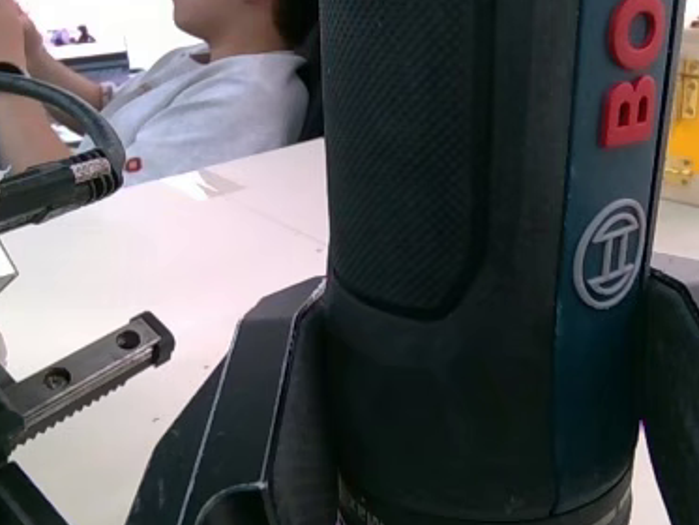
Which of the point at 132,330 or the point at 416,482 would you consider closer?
the point at 416,482

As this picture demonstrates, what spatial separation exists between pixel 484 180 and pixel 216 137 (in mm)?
863

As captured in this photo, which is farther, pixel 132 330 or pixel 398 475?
pixel 132 330

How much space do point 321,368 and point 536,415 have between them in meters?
0.025

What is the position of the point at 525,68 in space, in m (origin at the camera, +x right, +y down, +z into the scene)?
(0.016, -0.017, 0.065)

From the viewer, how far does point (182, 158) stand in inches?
35.40

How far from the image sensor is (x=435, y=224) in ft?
0.236

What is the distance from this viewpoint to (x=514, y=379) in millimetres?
75

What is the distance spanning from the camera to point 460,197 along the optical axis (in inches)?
2.75

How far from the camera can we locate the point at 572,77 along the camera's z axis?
0.065 meters

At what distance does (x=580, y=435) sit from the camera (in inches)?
3.08

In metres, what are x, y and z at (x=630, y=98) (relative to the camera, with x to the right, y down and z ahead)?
(0.027, -0.015, 0.068)

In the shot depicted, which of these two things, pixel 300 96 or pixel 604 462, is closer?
pixel 604 462

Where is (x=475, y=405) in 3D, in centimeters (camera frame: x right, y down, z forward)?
(1.3, 1.5, 7.7)

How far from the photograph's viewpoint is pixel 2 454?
165mm

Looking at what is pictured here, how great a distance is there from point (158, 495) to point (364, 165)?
3.6 cm

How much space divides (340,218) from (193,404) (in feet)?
0.080

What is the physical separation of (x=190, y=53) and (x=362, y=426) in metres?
1.068

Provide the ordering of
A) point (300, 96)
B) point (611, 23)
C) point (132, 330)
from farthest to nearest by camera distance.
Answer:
point (300, 96), point (132, 330), point (611, 23)

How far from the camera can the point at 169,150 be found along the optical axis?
0.902 metres

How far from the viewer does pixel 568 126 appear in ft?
0.218

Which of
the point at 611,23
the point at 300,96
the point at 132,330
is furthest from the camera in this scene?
the point at 300,96
